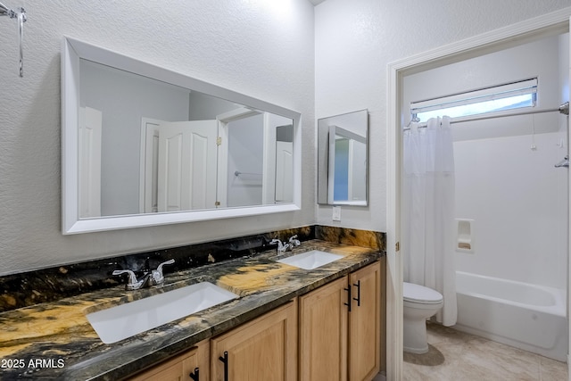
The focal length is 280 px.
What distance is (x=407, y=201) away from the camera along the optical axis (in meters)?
2.76

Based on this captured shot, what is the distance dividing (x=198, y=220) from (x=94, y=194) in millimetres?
464

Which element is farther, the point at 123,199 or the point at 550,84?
the point at 550,84

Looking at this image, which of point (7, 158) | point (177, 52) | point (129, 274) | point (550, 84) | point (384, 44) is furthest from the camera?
point (550, 84)

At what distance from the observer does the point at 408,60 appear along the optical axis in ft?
5.62

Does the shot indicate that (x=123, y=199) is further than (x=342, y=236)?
No

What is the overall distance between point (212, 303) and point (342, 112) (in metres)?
1.54

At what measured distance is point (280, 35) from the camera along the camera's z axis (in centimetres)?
187

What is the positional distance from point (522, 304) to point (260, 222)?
88.1 inches

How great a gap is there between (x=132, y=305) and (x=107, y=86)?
87 centimetres

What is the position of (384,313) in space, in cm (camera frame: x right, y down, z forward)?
(65, 81, 181)

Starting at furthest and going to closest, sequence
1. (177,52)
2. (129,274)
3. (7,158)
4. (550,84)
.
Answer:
1. (550,84)
2. (177,52)
3. (129,274)
4. (7,158)

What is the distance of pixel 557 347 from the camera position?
2039mm

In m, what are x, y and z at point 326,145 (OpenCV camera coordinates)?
(0.32, -0.34, 2.12)

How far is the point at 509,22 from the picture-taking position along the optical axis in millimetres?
1396

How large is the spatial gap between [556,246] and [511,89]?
1.54 meters

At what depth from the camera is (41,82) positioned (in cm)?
97

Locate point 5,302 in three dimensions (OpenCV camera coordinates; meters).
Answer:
(-0.89, 0.35, 0.87)

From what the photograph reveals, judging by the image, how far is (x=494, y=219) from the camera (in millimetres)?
2830

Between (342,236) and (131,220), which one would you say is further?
(342,236)

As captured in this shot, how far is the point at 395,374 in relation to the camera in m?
1.76

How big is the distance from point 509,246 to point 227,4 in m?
3.26

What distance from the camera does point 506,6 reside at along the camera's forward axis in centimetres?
140
